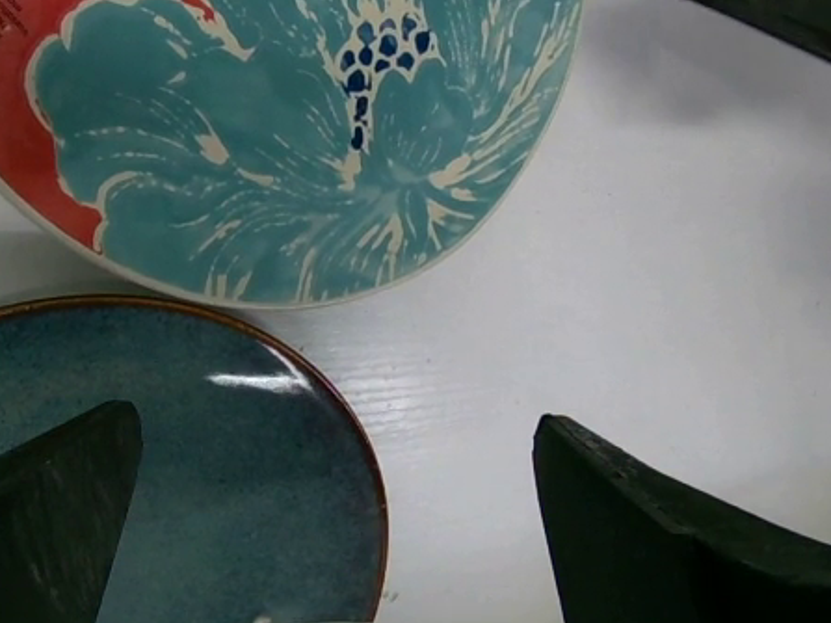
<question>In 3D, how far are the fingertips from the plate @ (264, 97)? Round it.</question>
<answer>About 12 cm straight-line.</answer>
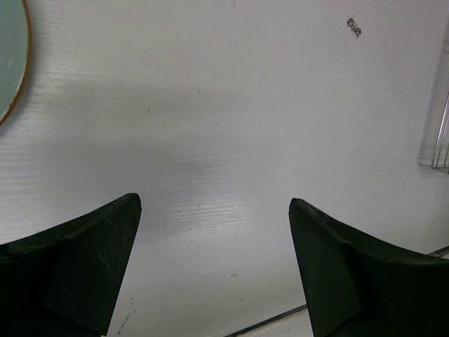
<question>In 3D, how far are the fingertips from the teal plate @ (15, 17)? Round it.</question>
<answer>About 17 cm straight-line.</answer>
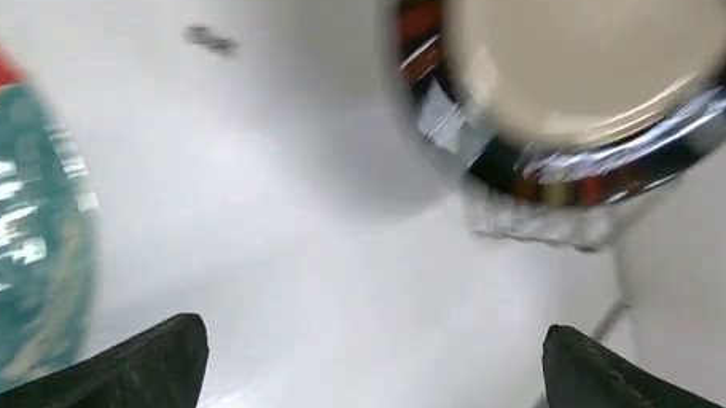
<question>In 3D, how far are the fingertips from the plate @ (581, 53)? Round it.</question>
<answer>About 22 cm straight-line.</answer>
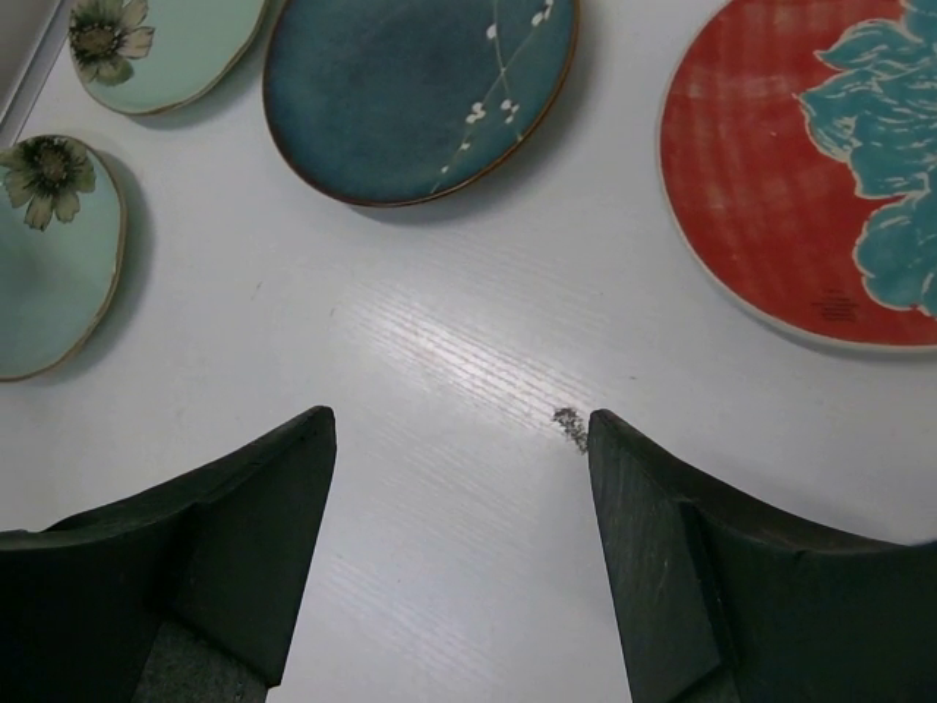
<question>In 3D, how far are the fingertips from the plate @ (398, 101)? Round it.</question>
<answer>About 29 cm straight-line.</answer>
